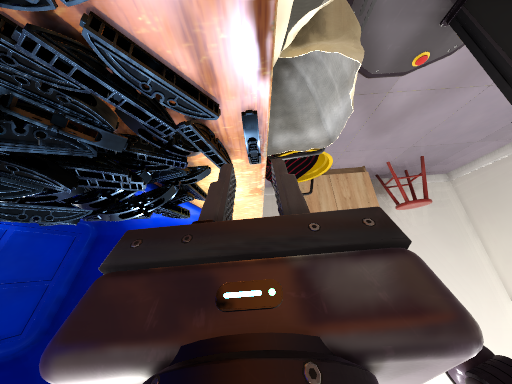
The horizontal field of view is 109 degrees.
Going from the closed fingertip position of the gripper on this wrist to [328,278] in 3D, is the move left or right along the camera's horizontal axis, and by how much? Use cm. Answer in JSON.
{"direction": "right", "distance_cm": 2.4}

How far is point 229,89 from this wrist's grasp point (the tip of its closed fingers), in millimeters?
74

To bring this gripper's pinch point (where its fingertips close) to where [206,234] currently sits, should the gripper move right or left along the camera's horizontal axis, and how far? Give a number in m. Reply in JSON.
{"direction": "left", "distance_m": 0.018}

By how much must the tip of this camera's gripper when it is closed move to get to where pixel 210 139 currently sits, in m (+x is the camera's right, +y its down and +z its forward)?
(-0.048, -0.039, 0.038)

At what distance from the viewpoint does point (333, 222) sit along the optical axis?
0.072m

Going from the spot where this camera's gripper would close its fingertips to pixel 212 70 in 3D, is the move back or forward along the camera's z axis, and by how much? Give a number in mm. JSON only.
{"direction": "back", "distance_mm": 19}

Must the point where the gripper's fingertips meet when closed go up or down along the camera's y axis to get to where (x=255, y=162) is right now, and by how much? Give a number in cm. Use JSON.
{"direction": "up", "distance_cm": 2.0}

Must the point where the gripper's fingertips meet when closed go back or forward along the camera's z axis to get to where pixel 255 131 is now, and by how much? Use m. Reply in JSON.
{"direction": "forward", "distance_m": 0.028}

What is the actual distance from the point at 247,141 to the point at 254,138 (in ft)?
0.033

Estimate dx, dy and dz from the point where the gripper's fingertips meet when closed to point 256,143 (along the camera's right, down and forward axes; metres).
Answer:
(0.003, -0.038, 0.049)

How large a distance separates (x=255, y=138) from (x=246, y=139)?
0.012 m

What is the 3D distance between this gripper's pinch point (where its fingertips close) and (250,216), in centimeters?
43.7

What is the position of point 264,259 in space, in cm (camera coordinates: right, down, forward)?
(0.3, 2.3, 6.2)

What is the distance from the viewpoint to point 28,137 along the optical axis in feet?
0.462

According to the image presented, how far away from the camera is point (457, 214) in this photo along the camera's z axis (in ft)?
6.889

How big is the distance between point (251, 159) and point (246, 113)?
0.074 metres

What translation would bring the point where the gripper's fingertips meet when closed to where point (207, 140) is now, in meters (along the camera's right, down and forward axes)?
(-0.049, -0.036, 0.032)

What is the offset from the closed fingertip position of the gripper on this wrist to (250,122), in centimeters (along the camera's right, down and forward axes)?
(-0.3, -5.2, 2.3)

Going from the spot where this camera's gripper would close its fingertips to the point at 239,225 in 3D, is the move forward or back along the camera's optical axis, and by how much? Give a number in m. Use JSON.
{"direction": "back", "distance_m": 0.087}

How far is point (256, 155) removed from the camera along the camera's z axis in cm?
22.4
